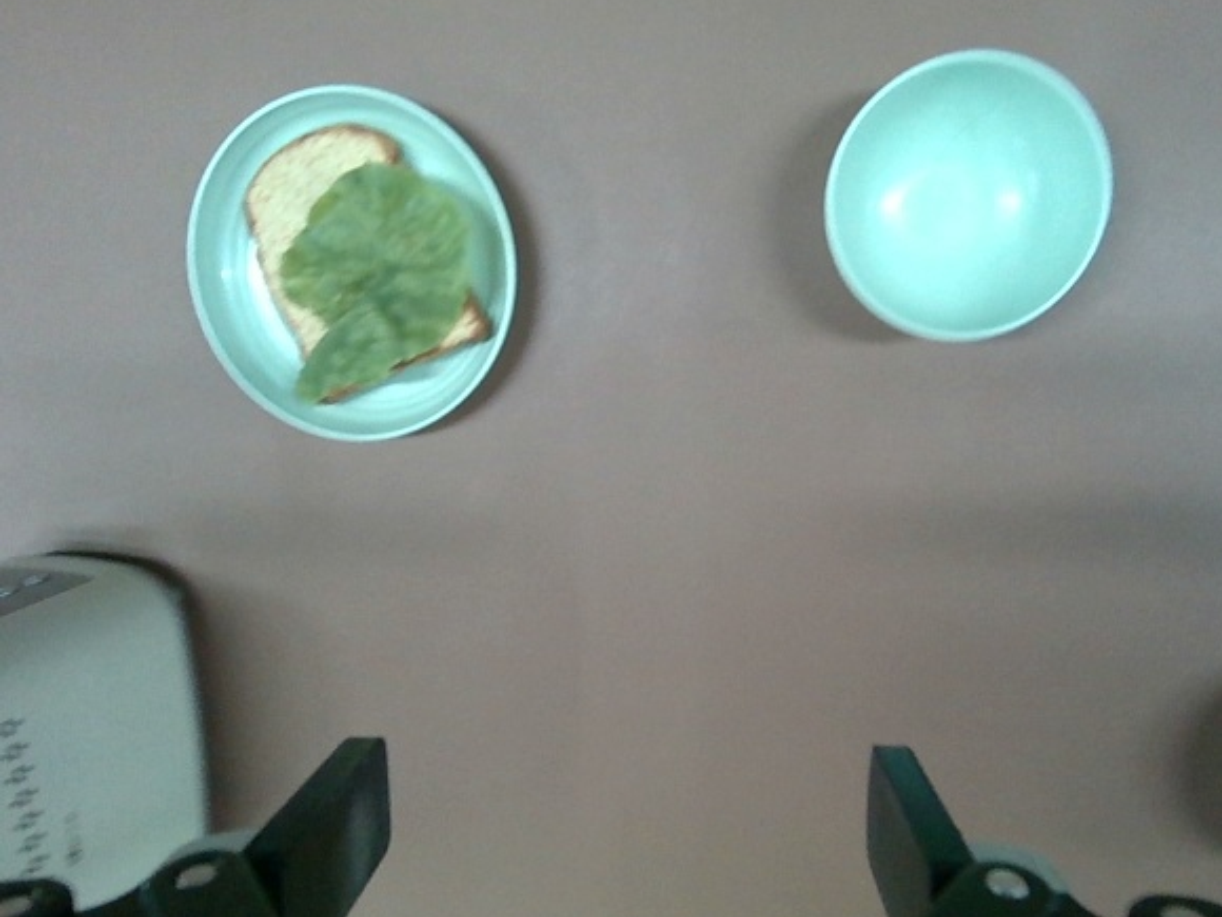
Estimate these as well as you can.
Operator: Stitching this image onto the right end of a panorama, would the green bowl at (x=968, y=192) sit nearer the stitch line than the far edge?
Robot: no
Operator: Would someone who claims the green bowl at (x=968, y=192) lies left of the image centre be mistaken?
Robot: yes
